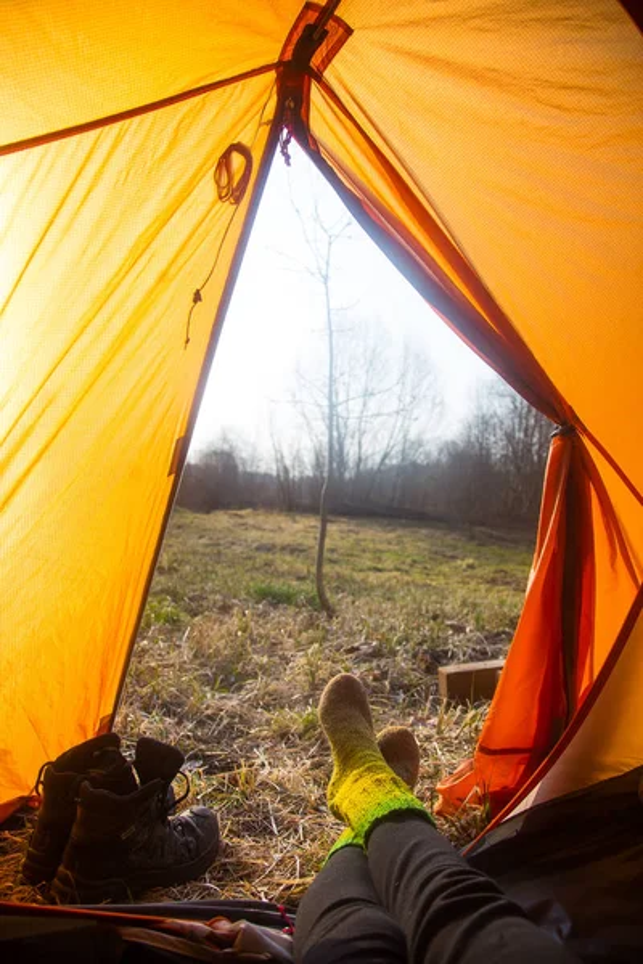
How distant is the looped cord near (286, 132) from the hanging string near (232, 198)?
A. 308 millimeters
B. 153 millimeters
C. 619 millimeters
Answer:
B
How distant is the hiking boot near (135, 836) from the green wool sock near (359, 763)?
A. 499 millimeters
B. 253 millimeters
C. 355 millimeters
Answer:
C
How wide is the green wool sock near (359, 763) where the fingers would close on it?
A. 46 millimeters
B. 83 millimeters
Answer:
B
Set the gripper width for the looped cord near (286, 132): how wide is it (millimeters)?
Answer:
19 millimeters
